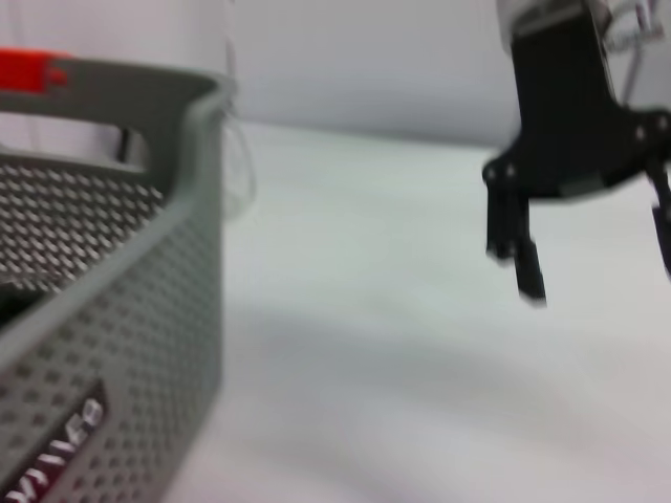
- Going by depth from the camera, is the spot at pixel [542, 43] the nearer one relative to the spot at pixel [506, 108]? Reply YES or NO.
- YES.
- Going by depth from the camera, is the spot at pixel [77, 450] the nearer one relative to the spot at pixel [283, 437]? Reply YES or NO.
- YES.
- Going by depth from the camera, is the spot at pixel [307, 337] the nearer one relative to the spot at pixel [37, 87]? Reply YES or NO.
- NO.
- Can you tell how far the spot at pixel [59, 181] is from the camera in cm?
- 39.7 cm.
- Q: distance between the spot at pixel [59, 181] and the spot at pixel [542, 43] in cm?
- 28.9 cm.
